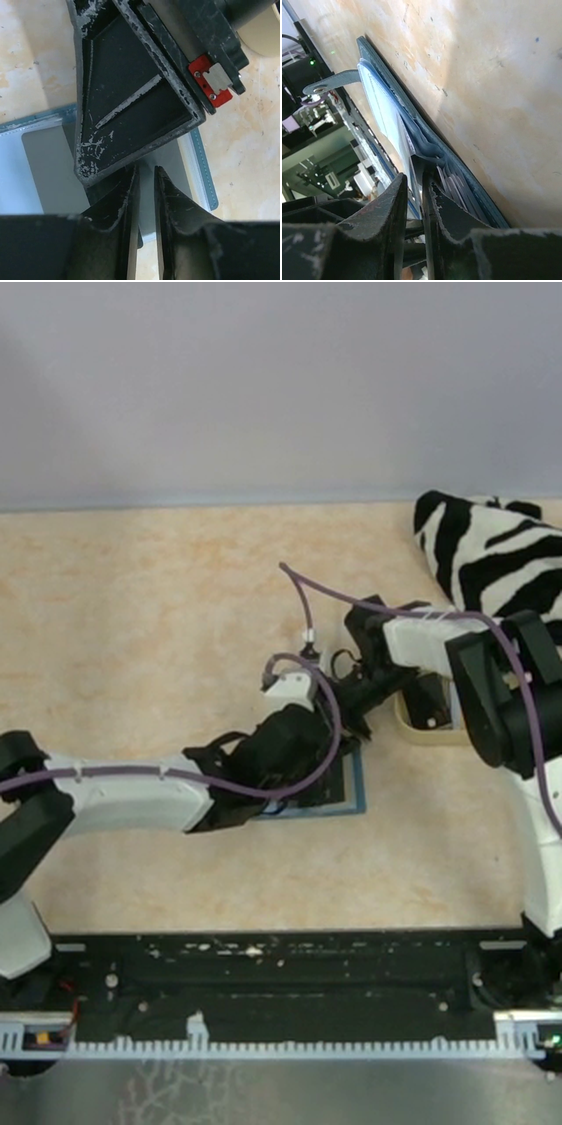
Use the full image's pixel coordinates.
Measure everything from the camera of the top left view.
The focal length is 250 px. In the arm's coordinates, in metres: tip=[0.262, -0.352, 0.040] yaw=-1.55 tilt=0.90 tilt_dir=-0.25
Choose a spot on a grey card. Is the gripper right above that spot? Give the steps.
Grey card: at (50, 170)
Where the gripper would land: (134, 167)
Offset right in the image ≈ -0.054 m
Offset up in the image ≈ 0.001 m
Image right, in the arm's axes = (cos(yaw), sin(yaw)) = (cos(-1.55), sin(-1.55)) = (0.021, -1.000)
Image up, in the arm's axes = (-sin(yaw), cos(yaw)) = (1.000, 0.021)
Move = offset right × image right + offset up × image up = -0.054 × (0.021, -1.000) + 0.001 × (1.000, 0.021) = (0.000, 0.054) m
Goal = tip + move = (0.262, -0.352) + (0.000, 0.054) = (0.262, -0.298) m
Length of the move = √(0.000² + 0.054²) = 0.054 m
Lined up (within 0.02 m)? 0.054 ≥ 0.02, so no
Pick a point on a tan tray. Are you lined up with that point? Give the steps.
Tan tray: at (274, 44)
Where the gripper would land: (134, 167)
Offset right in the image ≈ 0.093 m
Offset up in the image ≈ 0.085 m
Image right, in the arm's axes = (cos(yaw), sin(yaw)) = (cos(-1.55), sin(-1.55)) = (0.021, -1.000)
Image up, in the arm's axes = (-sin(yaw), cos(yaw)) = (1.000, 0.021)
Move = offset right × image right + offset up × image up = 0.093 × (0.021, -1.000) + 0.085 × (1.000, 0.021) = (0.087, -0.091) m
Goal = tip + move = (0.262, -0.352) + (0.087, -0.091) = (0.349, -0.443) m
Length of the move = √(0.087² + (-0.091)²) = 0.126 m
Lined up (within 0.02 m)? 0.126 ≥ 0.02, so no
